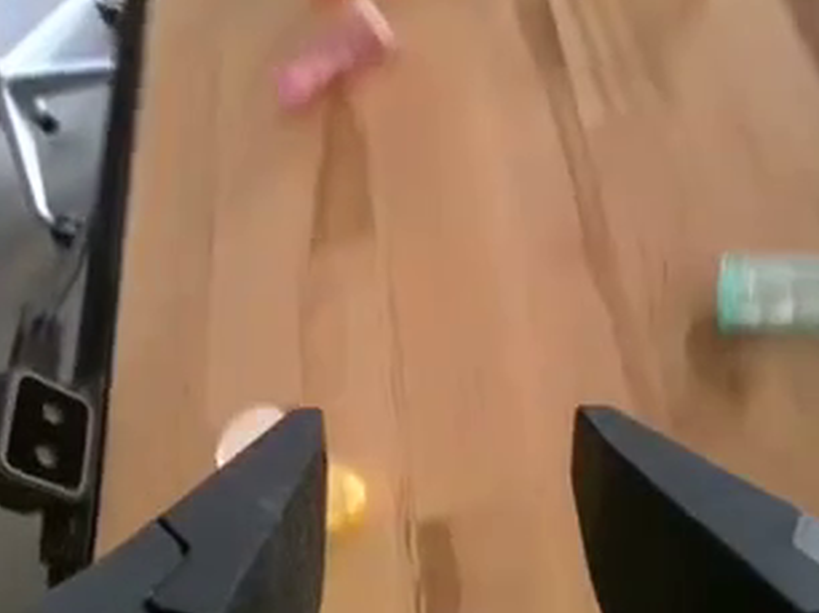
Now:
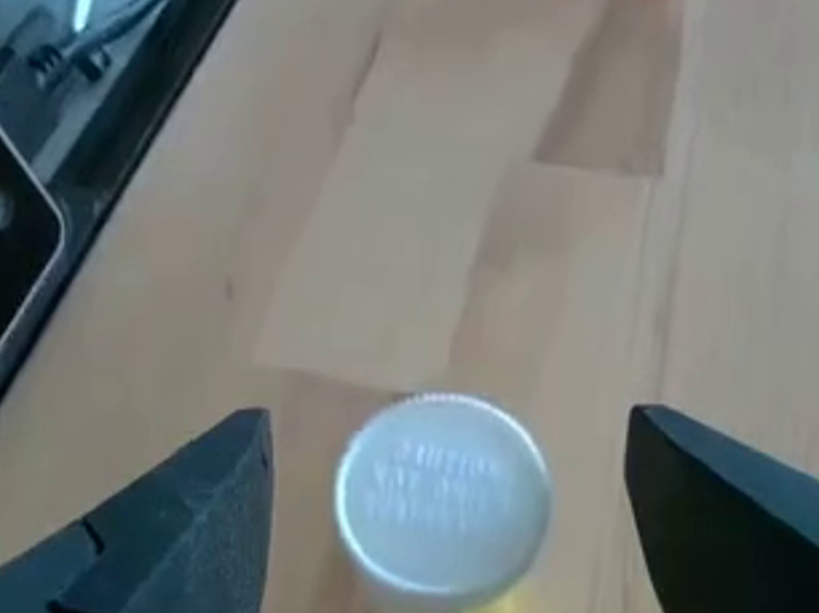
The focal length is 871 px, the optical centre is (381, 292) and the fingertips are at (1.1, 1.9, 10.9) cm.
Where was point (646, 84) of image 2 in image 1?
[356, 178]
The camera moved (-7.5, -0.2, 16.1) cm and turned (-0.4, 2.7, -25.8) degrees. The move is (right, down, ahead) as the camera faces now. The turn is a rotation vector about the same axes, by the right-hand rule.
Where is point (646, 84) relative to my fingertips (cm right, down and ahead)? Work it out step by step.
In image 1: (356, 178)
Lens distortion: small
Without the rotation = (356, 178) rotated by (0.4, -2.7, 25.8) degrees = (370, 163)
Disparity in x = 370 − 646 = -276 px
Pixels from centre = 370 − 381 = -11 px
Depth = (focal length × move right − pixels from centre × move ahead) / disparity = (871 × (-7.5) − (-11) × 16.1) / (-276) = (-6532.5 − (-177.1)) / (-276) = -6355.4 / (-276) = 23.0 cm
Right of the camera = (x − centre x) × depth / focal length = (646 − 381) × 23.0 / 871 = 7.0 cm
Down from the camera = (y − centre y) × depth / focal length = (84 − 292) × 23.0 / 871 = -5.5 cm
Offset = (right, down, depth) − fingertips = (7.0, -5.5, 23.0) − (1.1, 1.9, 10.9) = (5.9, -7.4, 12.1) cm
Between the fingers? no
